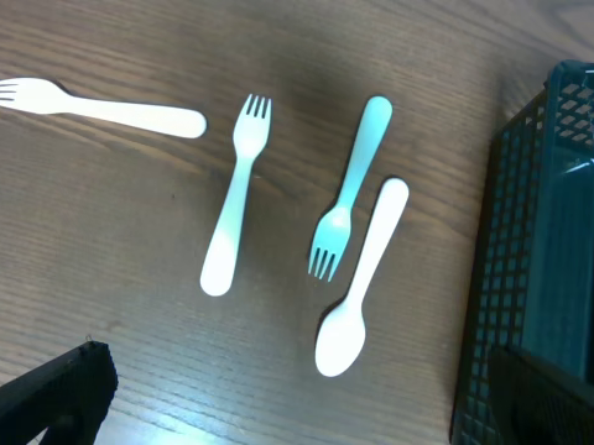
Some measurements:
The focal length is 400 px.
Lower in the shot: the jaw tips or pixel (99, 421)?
pixel (99, 421)
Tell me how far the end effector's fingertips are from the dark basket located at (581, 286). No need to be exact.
about 13 in
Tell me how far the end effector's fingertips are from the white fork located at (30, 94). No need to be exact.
about 12 in
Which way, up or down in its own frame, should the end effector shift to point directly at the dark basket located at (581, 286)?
down
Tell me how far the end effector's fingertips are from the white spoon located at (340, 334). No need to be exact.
about 8 in
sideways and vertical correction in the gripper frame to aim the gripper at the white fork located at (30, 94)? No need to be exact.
left: 8 in / up: 1 in
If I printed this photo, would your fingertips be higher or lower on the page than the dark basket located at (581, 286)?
lower
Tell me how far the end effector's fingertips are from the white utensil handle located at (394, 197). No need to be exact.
about 10 in
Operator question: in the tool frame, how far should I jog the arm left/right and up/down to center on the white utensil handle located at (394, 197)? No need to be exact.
right: 3 in / down: 2 in
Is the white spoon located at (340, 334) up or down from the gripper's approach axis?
down
